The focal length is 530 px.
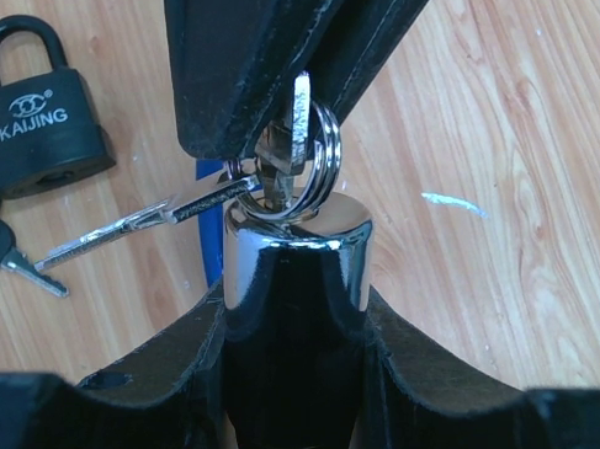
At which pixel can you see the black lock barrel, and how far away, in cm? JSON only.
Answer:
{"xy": [298, 240], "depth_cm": 8.1}

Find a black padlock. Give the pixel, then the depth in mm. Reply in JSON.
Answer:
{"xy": [37, 124], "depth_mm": 244}

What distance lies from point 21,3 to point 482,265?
27.4 cm

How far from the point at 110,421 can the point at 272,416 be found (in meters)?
0.057

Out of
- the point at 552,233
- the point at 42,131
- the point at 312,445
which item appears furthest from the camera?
the point at 552,233

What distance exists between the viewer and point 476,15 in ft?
0.900

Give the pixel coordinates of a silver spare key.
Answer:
[118,229]

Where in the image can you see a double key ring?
(317, 155)

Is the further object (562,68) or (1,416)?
(562,68)

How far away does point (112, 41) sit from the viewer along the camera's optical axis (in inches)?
10.79

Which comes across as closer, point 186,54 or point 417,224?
point 186,54

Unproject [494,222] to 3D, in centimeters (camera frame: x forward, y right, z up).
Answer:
(26.7, 9.8, 0.1)

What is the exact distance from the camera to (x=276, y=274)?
0.084m

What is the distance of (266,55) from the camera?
6.6 cm

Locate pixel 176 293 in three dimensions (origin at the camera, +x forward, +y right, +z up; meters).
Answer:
(0.266, -0.061, -0.034)

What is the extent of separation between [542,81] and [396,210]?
10.2 centimetres

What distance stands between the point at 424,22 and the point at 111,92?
0.544 feet

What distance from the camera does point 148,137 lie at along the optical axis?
0.271 m

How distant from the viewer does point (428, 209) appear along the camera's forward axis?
0.268 metres

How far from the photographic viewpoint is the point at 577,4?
0.901ft

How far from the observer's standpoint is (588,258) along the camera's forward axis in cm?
26.6
